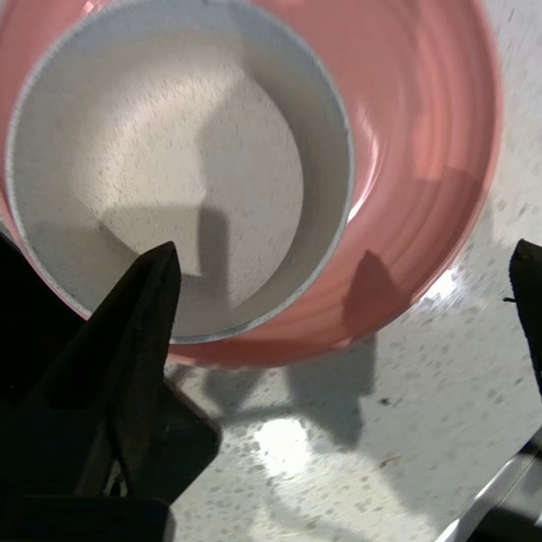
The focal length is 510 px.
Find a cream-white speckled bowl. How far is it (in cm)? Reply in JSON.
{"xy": [180, 131], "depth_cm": 20.9}
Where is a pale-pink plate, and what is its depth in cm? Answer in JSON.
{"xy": [404, 49], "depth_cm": 20.1}
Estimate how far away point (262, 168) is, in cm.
21.0
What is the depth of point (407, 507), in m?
0.222
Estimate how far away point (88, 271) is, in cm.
19.0
